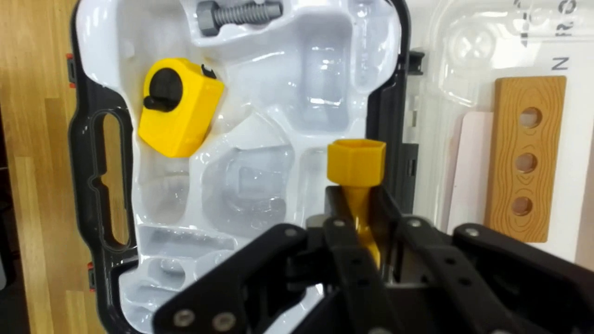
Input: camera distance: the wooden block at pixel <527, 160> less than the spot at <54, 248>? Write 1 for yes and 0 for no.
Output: 1
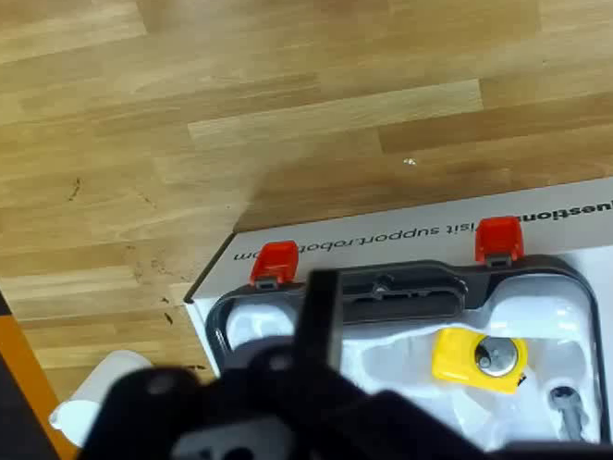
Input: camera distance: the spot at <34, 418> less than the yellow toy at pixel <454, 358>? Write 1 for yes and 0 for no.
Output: 0
